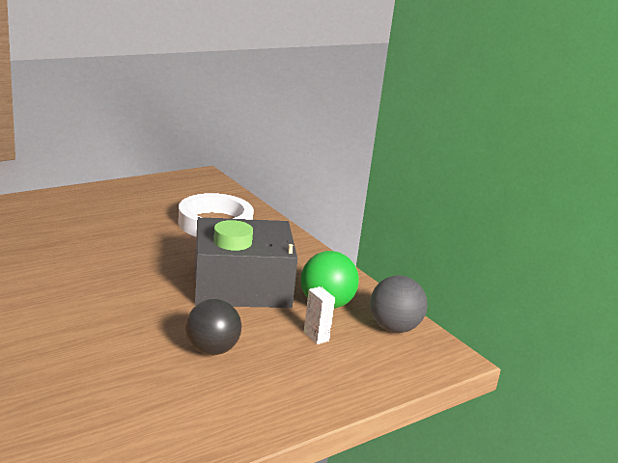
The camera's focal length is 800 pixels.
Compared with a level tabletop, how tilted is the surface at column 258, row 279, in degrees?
90
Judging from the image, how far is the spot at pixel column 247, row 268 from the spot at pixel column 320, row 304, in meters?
0.102
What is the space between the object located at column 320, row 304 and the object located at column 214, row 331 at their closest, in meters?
0.078
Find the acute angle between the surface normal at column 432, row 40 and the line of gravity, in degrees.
90
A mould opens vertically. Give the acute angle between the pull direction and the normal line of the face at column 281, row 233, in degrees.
0
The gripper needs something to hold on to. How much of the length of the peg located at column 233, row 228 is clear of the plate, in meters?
0.017
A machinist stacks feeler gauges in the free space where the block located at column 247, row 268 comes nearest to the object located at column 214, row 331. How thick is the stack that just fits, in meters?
0.061
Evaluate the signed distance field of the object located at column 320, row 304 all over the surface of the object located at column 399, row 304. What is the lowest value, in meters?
0.052
